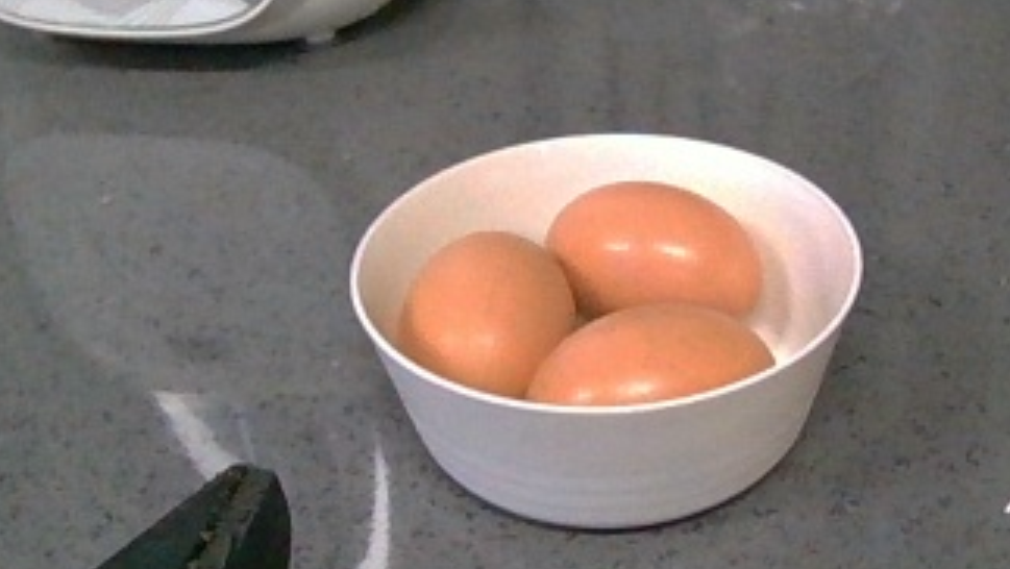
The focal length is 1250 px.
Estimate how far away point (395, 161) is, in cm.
43.6
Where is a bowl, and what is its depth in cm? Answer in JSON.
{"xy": [642, 464], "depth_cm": 25.8}
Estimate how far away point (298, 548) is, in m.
0.278
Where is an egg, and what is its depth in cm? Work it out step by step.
Location: (642, 354)
Edge pixels: (535, 372), (757, 335)
Apparent size = √((757 − 535)² + (372 − 335)²) = 225 px
True size ≈ 5.0 cm
Distance from the camera = focal length × true size ÷ apparent size = 1250 × 5.0 ÷ 225 = 27.8 cm
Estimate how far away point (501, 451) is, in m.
0.260
